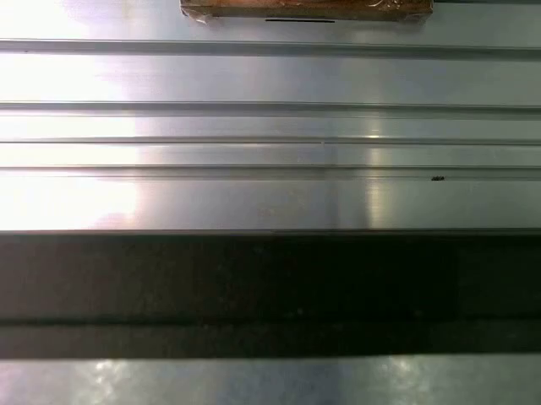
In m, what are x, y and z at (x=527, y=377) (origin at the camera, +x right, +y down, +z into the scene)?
(0.151, 0.101, 0.195)

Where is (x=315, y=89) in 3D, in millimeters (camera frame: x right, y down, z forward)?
(30, -75, 215)

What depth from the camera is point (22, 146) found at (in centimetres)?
21.0

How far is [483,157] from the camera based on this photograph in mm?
221

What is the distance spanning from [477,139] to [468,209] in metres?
0.047

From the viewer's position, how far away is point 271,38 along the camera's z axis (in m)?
0.213

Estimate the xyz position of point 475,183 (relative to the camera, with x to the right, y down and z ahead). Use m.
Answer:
(0.137, -0.015, 0.220)

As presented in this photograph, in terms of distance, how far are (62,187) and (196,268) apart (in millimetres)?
99

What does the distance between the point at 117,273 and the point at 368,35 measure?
22.3cm

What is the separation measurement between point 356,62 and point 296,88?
4.3 centimetres

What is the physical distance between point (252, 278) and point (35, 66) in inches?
7.56

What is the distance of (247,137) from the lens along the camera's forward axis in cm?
21.5

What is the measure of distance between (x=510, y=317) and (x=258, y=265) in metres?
0.166

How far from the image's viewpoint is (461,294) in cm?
21.8

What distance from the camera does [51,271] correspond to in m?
0.211

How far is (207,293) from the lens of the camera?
21.3cm

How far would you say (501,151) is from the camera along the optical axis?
0.222 meters

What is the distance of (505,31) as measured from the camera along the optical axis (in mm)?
221
